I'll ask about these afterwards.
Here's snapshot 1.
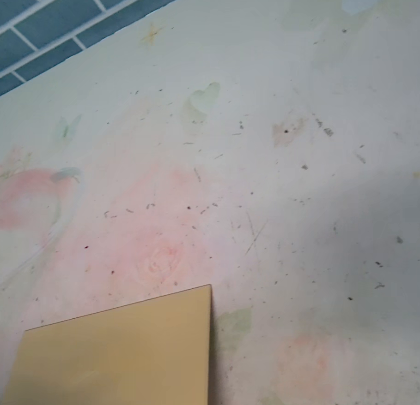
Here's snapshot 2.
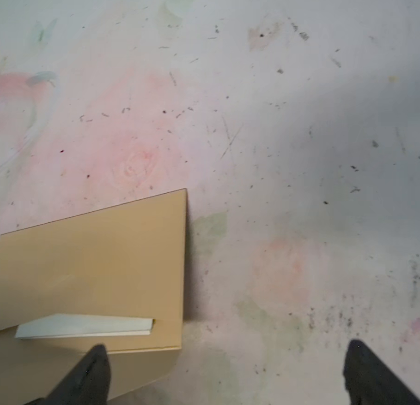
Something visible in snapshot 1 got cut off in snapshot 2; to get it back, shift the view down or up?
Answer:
up
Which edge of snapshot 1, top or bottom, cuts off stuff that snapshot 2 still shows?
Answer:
bottom
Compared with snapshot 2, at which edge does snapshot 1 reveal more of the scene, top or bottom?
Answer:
top
